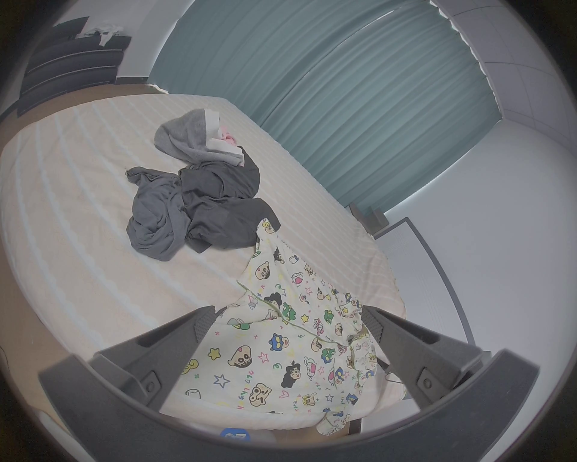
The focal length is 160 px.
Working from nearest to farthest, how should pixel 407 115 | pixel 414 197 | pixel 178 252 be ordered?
pixel 178 252
pixel 407 115
pixel 414 197

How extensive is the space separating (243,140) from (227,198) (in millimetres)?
573

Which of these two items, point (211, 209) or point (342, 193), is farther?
point (342, 193)

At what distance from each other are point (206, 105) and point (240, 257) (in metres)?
0.947

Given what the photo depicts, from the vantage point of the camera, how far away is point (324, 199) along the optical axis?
1100 mm

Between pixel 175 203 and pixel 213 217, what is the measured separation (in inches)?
3.15

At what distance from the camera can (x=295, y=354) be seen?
30.0cm

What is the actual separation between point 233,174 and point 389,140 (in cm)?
158.6

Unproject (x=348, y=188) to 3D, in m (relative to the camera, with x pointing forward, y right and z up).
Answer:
(1.634, 0.672, 0.476)

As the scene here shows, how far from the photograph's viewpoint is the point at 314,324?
385mm

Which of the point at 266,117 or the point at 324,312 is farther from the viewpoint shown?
the point at 266,117

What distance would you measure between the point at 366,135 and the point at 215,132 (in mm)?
1439

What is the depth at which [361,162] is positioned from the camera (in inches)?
56.24

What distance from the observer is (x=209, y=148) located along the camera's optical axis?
1.252ft

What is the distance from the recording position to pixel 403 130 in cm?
112.8

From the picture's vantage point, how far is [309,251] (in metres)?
0.582

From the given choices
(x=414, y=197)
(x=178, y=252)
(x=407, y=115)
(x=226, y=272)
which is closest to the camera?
(x=178, y=252)

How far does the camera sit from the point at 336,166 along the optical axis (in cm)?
150.5

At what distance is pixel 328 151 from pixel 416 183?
3.594 feet

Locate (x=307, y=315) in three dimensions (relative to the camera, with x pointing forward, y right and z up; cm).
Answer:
(39.1, 5.3, -23.0)

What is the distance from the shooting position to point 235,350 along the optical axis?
226 millimetres

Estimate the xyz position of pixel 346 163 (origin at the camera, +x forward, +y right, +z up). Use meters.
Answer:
(1.469, 0.599, 0.693)

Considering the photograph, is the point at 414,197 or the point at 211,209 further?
the point at 414,197
